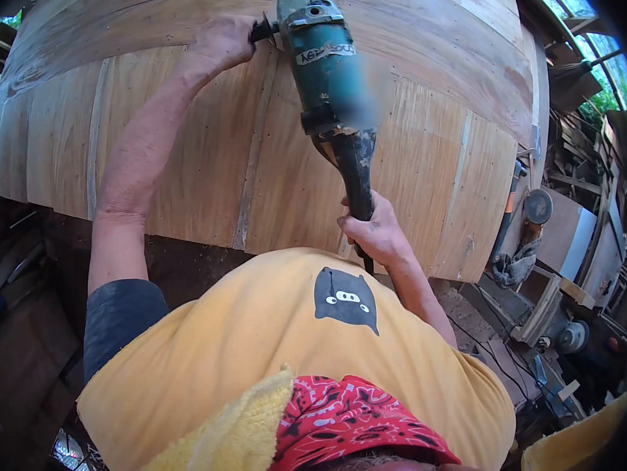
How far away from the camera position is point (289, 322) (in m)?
0.21

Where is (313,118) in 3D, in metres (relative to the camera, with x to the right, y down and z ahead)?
(0.001, -0.160, 0.304)

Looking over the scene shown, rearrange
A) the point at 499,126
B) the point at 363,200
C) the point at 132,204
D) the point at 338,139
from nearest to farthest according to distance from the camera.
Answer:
the point at 132,204 < the point at 338,139 < the point at 363,200 < the point at 499,126

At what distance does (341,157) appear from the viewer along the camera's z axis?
311 millimetres

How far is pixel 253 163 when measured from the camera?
421 millimetres

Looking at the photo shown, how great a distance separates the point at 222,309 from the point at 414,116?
465 millimetres

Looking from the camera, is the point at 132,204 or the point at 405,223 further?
the point at 405,223

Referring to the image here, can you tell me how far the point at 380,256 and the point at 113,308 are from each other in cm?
33.7

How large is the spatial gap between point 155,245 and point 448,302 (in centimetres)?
204.1

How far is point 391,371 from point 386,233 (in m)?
0.21

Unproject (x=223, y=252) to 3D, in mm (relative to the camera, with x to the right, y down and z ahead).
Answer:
(-553, 107, 1408)

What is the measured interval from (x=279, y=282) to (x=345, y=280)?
0.268ft

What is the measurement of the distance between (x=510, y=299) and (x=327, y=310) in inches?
46.19

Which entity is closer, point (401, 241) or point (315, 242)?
point (401, 241)

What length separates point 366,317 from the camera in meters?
0.23

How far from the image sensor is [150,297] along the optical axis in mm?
196

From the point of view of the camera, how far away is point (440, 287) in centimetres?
154.7

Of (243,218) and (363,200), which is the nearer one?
(363,200)

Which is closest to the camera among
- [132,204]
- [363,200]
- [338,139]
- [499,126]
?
[132,204]

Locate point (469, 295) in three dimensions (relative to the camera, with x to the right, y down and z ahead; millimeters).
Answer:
(865, 323, 1099)

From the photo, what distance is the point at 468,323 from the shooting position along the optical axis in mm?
1666

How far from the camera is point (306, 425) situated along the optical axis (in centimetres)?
10.1

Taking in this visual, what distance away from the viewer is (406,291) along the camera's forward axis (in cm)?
35.0
